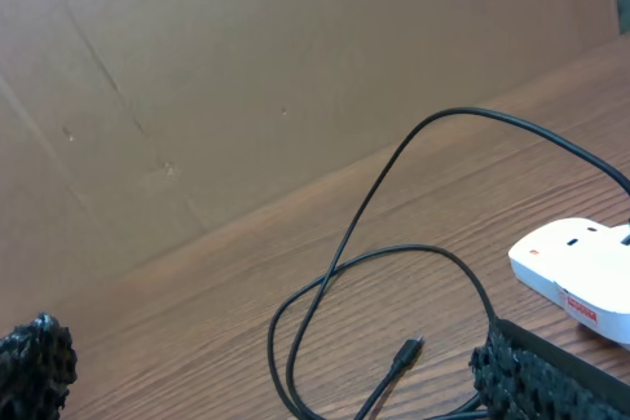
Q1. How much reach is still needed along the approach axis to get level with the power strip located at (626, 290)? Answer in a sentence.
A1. The power strip located at (626, 290) lies ahead of the gripper tips, along the gripper axis, by 106 millimeters.

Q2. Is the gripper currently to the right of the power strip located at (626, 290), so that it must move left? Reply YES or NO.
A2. NO

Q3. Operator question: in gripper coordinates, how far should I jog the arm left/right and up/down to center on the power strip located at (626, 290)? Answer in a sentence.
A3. To center the power strip located at (626, 290) on the tool axis, the gripper moves 181 millimeters right and 70 millimeters down.

